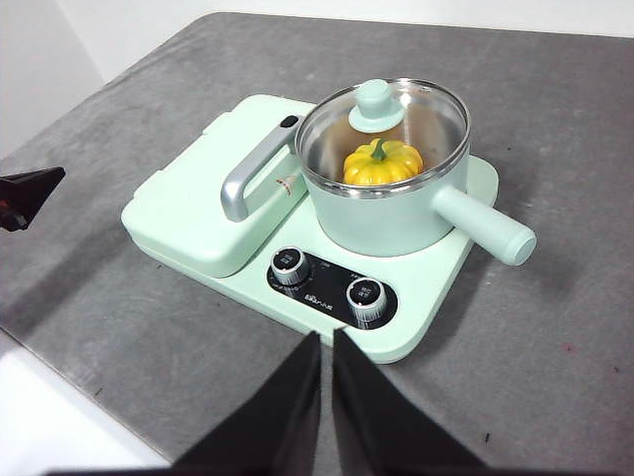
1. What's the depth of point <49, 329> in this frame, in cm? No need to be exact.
Its depth is about 53 centimeters.
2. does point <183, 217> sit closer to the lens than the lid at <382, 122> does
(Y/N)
N
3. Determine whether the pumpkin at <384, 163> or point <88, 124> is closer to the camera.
the pumpkin at <384, 163>
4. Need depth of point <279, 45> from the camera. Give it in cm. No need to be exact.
Close to 88 centimeters.
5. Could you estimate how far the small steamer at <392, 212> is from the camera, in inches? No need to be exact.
I'd estimate 15 inches.
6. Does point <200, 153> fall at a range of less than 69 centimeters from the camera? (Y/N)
Y
